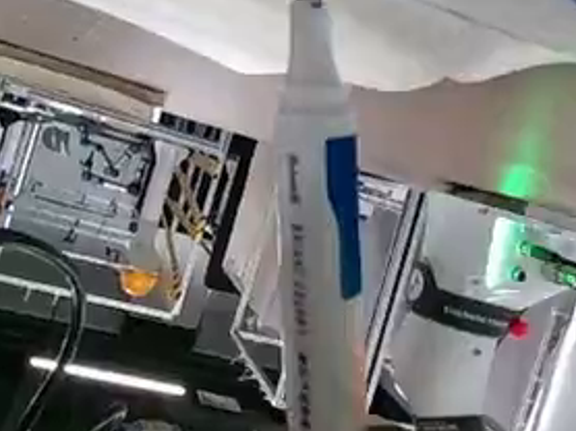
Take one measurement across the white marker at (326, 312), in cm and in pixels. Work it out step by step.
Real span ~ 1.3 cm
Edges: (283, 314), (359, 312)
Apparent span = sqrt((359 - 283)**2 + (314 - 312)**2) = 76 px
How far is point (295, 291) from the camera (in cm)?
12.9
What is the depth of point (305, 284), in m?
0.128
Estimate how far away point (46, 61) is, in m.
0.707
